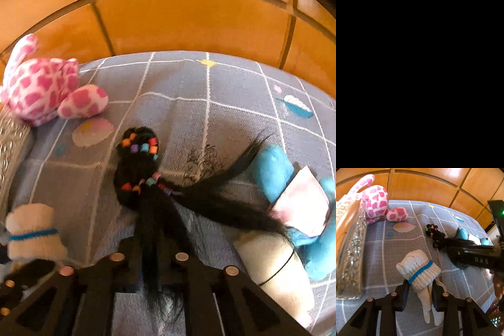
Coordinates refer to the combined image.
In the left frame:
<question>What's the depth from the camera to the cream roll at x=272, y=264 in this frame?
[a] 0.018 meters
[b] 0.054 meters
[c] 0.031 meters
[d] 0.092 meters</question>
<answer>[d] 0.092 meters</answer>
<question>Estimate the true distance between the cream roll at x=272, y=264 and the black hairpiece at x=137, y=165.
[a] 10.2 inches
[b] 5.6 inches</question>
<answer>[b] 5.6 inches</answer>
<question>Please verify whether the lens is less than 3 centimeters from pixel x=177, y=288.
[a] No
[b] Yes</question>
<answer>[a] No</answer>
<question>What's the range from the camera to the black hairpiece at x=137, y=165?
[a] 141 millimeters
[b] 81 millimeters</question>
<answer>[a] 141 millimeters</answer>
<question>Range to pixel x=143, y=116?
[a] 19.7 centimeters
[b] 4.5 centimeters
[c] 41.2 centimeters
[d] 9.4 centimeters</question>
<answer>[a] 19.7 centimeters</answer>
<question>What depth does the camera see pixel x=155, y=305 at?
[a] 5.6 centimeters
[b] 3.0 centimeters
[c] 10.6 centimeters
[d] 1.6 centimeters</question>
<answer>[c] 10.6 centimeters</answer>
